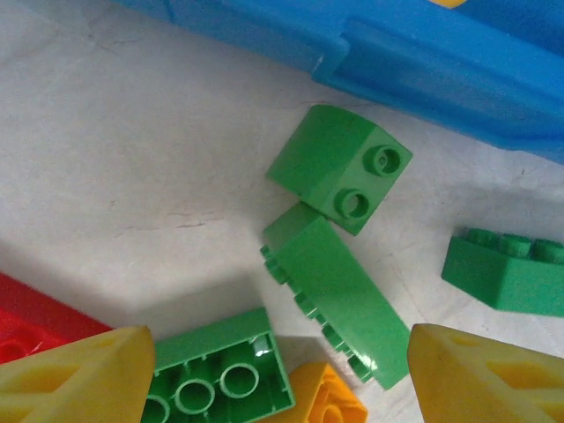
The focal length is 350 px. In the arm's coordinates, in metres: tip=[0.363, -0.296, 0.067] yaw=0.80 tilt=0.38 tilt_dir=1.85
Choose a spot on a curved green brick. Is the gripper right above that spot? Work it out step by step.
Curved green brick: at (339, 304)
Where the gripper would land: (257, 288)
Offset right in the picture ≈ 0.022 m
Offset up in the picture ≈ 0.003 m
Picture right, in the arm's axes = (cos(yaw), sin(yaw)) = (cos(0.80), sin(0.80)) = (0.697, 0.717)
Picture up, in the arm's axes = (-sin(yaw), cos(yaw)) = (-0.717, 0.697)
Move = offset right * picture right + offset up * picture up = 0.022 * (0.697, 0.717) + 0.003 * (-0.717, 0.697) = (0.013, 0.018) m
Goal = tip + move = (0.363, -0.296) + (0.013, 0.018) = (0.376, -0.278) m
Distance to move = sqrt(0.013^2 + 0.018^2) = 0.022 m
Lined up (within 0.02 m)? 0.022 >= 0.02, so no
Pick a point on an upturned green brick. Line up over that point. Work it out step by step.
Upturned green brick: at (220, 379)
Where the gripper would land: (257, 288)
Offset right in the picture ≈ -0.016 m
Offset up in the picture ≈ -0.024 m
Picture right, in the arm's axes = (cos(yaw), sin(yaw)) = (cos(0.80), sin(0.80)) = (0.697, 0.717)
Picture up, in the arm's axes = (-sin(yaw), cos(yaw)) = (-0.717, 0.697)
Move = offset right * picture right + offset up * picture up = -0.016 * (0.697, 0.717) + (-0.024) * (-0.717, 0.697) = (0.006, -0.028) m
Goal = tip + move = (0.363, -0.296) + (0.006, -0.028) = (0.369, -0.324) m
Distance to move = sqrt(0.006^2 + (-0.028)^2) = 0.029 m
Lined up before the move (within 0.02 m)? 0.029 >= 0.02, so no
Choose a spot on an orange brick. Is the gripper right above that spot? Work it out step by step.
Orange brick: at (326, 405)
Where the gripper would land: (257, 288)
Offset right in the picture ≈ 0.025 m
Offset up in the picture ≈ -0.044 m
Picture right, in the arm's axes = (cos(yaw), sin(yaw)) = (cos(0.80), sin(0.80)) = (0.697, 0.717)
Picture up, in the arm's axes = (-sin(yaw), cos(yaw)) = (-0.717, 0.697)
Move = offset right * picture right + offset up * picture up = 0.025 * (0.697, 0.717) + (-0.044) * (-0.717, 0.697) = (0.049, -0.013) m
Goal = tip + move = (0.363, -0.296) + (0.049, -0.013) = (0.412, -0.309) m
Distance to move = sqrt(0.049^2 + (-0.013)^2) = 0.051 m
Lined up (within 0.02 m)? 0.051 >= 0.02, so no
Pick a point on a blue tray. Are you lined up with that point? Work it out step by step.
Blue tray: at (441, 62)
Where the gripper would land: (257, 288)
Offset right in the picture ≈ 0.034 m
Offset up in the picture ≈ 0.070 m
Picture right, in the arm's axes = (cos(yaw), sin(yaw)) = (cos(0.80), sin(0.80)) = (0.697, 0.717)
Picture up, in the arm's axes = (-sin(yaw), cos(yaw)) = (-0.717, 0.697)
Move = offset right * picture right + offset up * picture up = 0.034 * (0.697, 0.717) + 0.070 * (-0.717, 0.697) = (-0.026, 0.073) m
Goal = tip + move = (0.363, -0.296) + (-0.026, 0.073) = (0.337, -0.223) m
Distance to move = sqrt((-0.026)^2 + 0.073^2) = 0.077 m
Lined up (within 0.02 m)? 0.077 >= 0.02, so no
